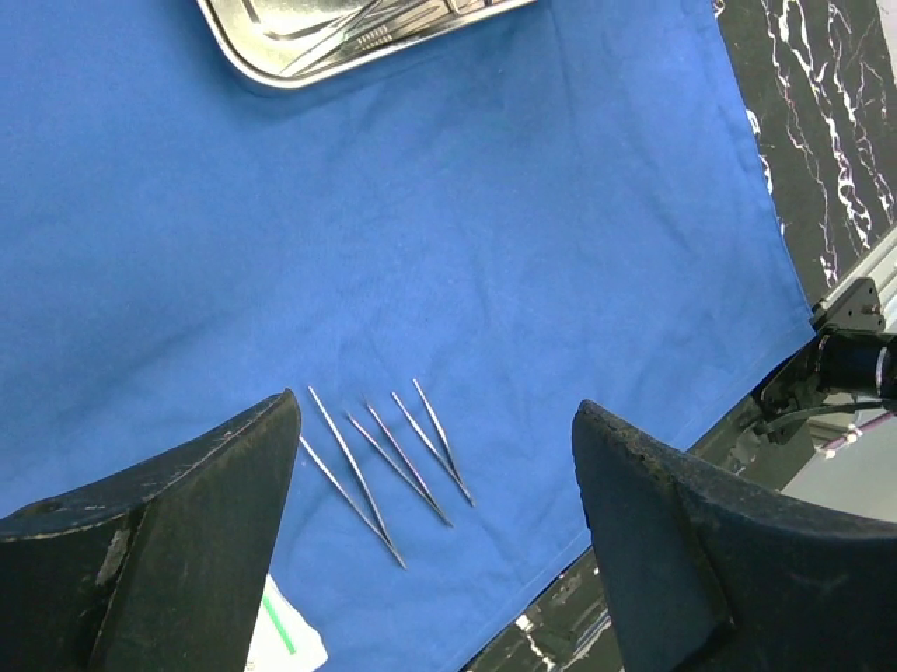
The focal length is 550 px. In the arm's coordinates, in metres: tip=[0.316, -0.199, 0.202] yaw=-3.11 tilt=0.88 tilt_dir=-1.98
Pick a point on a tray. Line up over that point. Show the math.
Tray: at (285, 45)
Where the gripper would land: (288, 344)
Error right in the picture: about 0.001 m
Error up in the picture: about 0.163 m
Picture right, in the arm's axes = (cos(yaw), sin(yaw)) = (cos(-3.11), sin(-3.11)) = (-1.000, -0.032)
Picture up, in the arm's axes = (-sin(yaw), cos(yaw)) = (0.032, -1.000)
Move = error right * picture right + error up * picture up = 0.001 * (-1.000, -0.032) + 0.163 * (0.032, -1.000) = (0.004, -0.163) m
New position = tip + move = (0.316, -0.199) + (0.004, -0.163) = (0.320, -0.362) m
Length of the move = sqrt(0.004^2 + (-0.163)^2) = 0.163 m
Lined up before the move (within 0.02 m)? 0.163 >= 0.02, so no
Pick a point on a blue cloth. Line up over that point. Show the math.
Blue cloth: at (515, 216)
Where the gripper would land: (288, 344)
Error right in the picture: about 0.150 m
Error up in the picture: about 0.080 m
Picture right, in the arm's axes = (cos(yaw), sin(yaw)) = (cos(-3.11), sin(-3.11)) = (-1.000, -0.032)
Picture up, in the arm's axes = (-sin(yaw), cos(yaw)) = (0.032, -1.000)
Move = error right * picture right + error up * picture up = 0.150 * (-1.000, -0.032) + 0.080 * (0.032, -1.000) = (-0.147, -0.085) m
New position = tip + move = (0.316, -0.199) + (-0.147, -0.085) = (0.169, -0.284) m
Length of the move = sqrt((-0.147)^2 + (-0.085)^2) = 0.170 m
Lined up before the move (within 0.02 m)? 0.170 >= 0.02, so no
